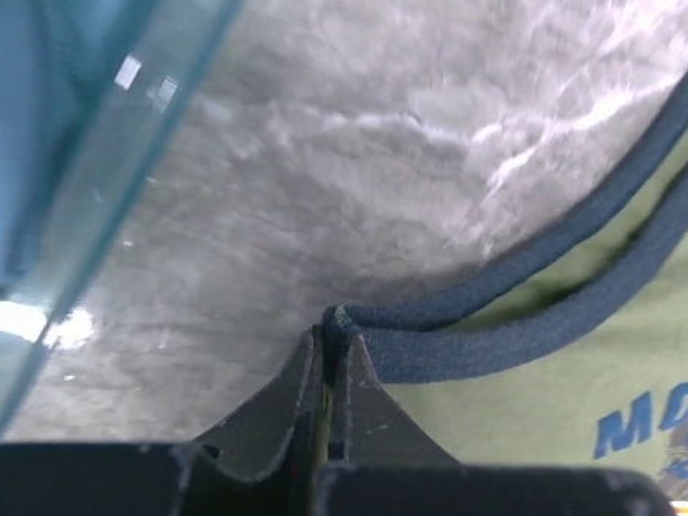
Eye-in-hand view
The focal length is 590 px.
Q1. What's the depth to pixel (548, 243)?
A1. Roughly 21.5 cm

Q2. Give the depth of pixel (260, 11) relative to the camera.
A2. Roughly 17.3 cm

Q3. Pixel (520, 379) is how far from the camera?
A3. Roughly 22.5 cm

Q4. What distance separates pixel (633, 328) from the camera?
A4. Roughly 23.4 cm

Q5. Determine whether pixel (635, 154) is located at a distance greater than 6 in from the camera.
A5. Yes

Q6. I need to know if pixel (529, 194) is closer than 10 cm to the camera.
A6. No

